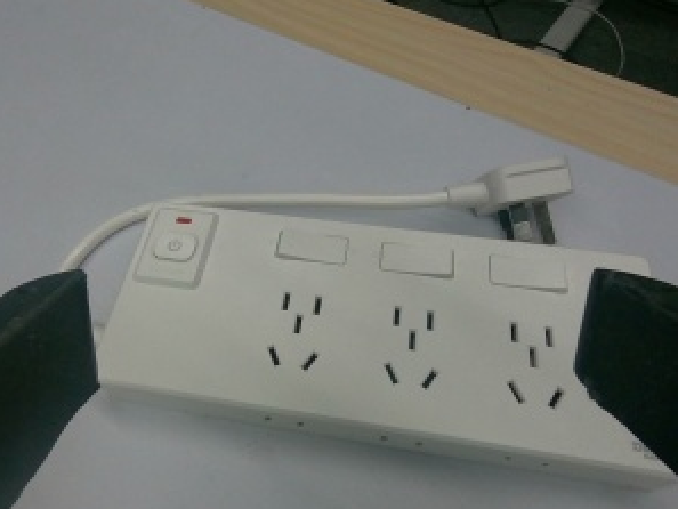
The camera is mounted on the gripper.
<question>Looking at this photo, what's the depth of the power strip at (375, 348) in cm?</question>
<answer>19.0 centimetres</answer>
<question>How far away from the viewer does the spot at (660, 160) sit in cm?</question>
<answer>30.2 centimetres</answer>
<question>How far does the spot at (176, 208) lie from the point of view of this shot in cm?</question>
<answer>22.1 centimetres</answer>
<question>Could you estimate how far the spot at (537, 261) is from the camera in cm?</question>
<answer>21.1 centimetres</answer>
